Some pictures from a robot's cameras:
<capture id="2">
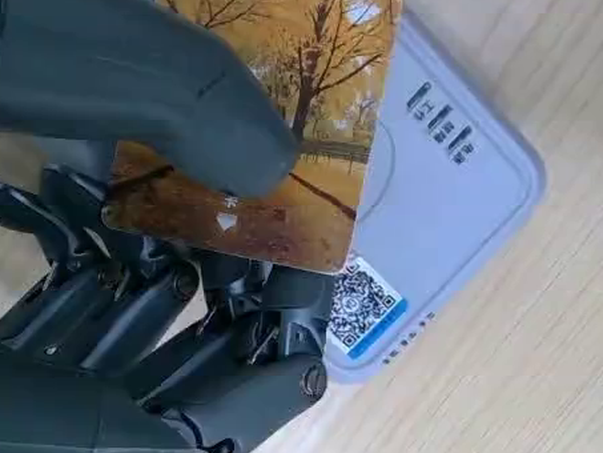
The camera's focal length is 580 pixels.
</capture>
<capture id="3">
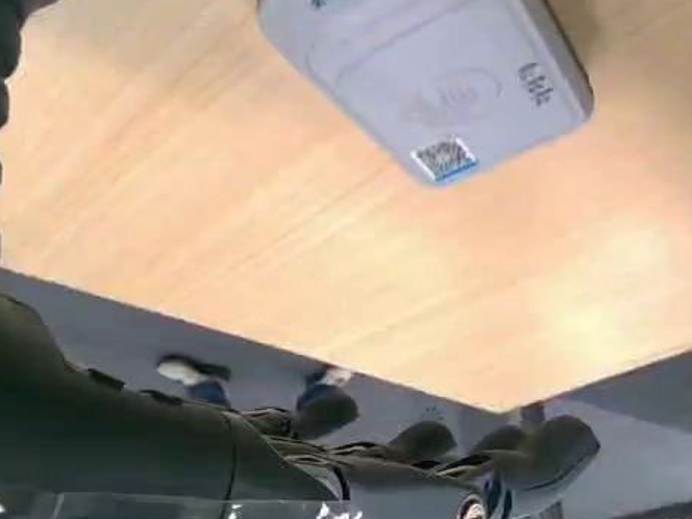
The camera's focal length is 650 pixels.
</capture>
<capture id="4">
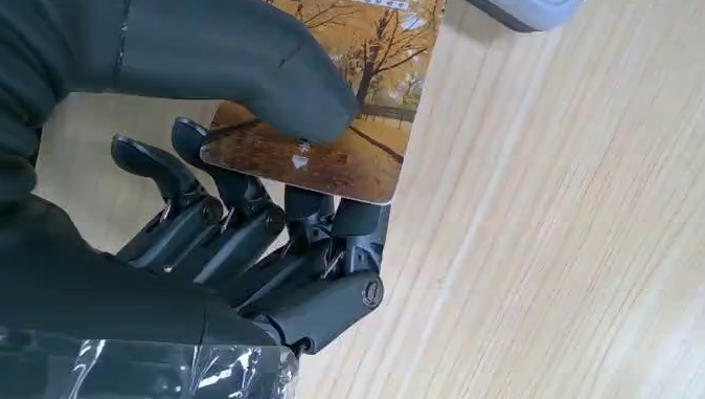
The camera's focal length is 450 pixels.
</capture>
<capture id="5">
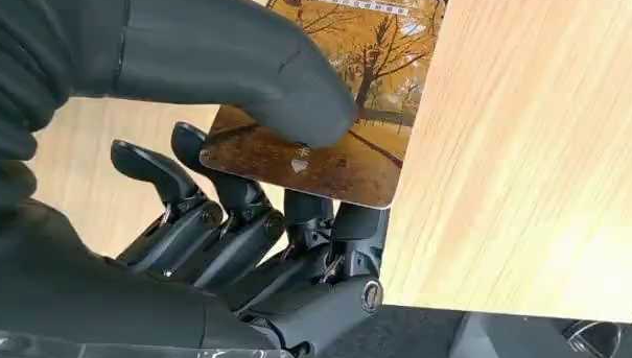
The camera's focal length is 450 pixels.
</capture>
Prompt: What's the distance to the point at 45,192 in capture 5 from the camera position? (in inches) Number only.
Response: 8.9

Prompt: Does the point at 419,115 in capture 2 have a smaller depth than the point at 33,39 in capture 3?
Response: Yes

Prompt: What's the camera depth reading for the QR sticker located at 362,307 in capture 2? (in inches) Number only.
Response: 6.2

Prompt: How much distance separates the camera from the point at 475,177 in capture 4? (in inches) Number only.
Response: 7.6

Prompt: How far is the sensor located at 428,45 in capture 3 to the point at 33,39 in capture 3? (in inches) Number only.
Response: 5.7

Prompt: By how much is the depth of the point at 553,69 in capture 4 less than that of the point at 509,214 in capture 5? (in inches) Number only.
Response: 5.6

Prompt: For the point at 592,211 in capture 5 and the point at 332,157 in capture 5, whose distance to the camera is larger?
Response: point at 592,211 in capture 5

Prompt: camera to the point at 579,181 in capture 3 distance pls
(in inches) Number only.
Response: 13.5

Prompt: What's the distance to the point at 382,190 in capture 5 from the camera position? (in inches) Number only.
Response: 4.7

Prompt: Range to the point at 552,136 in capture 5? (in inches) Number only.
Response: 12.4

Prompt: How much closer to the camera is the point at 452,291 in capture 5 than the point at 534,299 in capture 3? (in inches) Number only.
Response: 4.9

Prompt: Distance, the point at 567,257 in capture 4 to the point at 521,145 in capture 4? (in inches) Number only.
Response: 2.6

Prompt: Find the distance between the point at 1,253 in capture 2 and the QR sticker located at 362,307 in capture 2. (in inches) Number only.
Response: 4.1

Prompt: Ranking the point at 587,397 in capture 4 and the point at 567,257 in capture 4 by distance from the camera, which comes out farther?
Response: point at 587,397 in capture 4

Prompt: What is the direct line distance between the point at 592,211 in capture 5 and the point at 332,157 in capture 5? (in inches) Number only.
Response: 12.9

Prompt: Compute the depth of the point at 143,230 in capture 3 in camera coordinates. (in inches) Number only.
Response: 14.4

